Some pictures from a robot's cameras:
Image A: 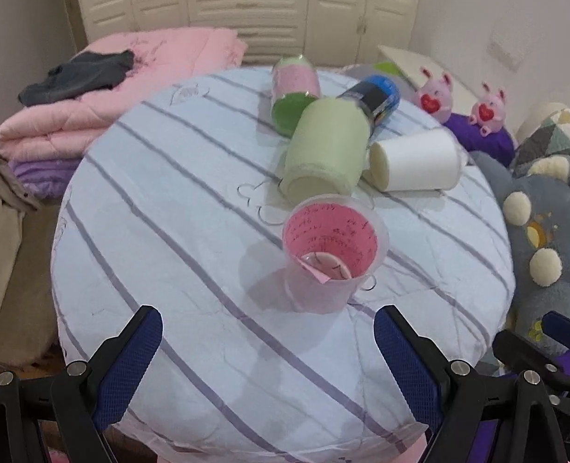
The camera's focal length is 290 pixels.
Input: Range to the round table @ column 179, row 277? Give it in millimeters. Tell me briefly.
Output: 217mm from the camera.
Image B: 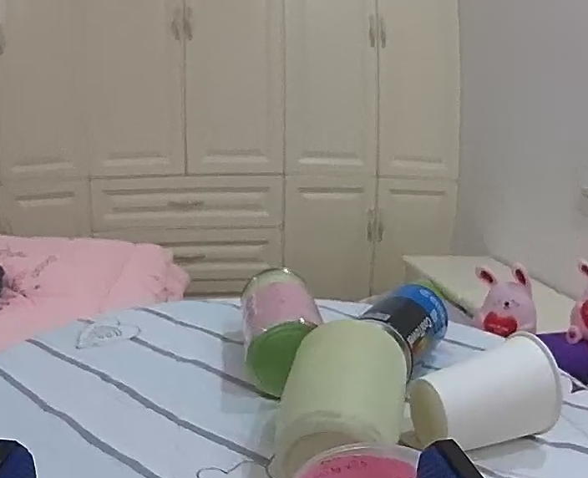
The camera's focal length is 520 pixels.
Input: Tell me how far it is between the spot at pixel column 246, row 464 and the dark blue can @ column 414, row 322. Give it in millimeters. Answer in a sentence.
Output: It comes to 175mm.
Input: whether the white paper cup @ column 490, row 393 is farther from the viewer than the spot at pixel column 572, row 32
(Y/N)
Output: N.
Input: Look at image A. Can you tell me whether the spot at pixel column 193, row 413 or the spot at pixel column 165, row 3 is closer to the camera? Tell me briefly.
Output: Going with the spot at pixel column 193, row 413.
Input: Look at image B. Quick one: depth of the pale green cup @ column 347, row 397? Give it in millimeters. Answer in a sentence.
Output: It's 257mm away.
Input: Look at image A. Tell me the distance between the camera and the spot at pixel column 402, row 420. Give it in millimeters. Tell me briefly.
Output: 166mm from the camera.
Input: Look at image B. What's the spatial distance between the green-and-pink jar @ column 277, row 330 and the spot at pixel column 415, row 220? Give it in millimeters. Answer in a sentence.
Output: That's roughly 1946mm.
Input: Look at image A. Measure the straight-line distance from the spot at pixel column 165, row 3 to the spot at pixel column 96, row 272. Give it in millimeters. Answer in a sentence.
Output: I get 1981mm.
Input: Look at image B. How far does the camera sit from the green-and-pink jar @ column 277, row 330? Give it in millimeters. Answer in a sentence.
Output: It's about 359mm away.
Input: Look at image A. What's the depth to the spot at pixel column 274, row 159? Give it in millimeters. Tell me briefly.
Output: About 313mm from the camera.
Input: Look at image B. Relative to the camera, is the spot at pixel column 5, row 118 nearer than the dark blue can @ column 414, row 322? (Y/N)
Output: N.
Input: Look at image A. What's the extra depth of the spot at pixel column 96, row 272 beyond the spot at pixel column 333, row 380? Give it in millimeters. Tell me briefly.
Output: About 32mm further away.
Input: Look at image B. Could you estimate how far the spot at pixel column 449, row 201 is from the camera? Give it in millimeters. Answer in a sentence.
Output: That's 2231mm.
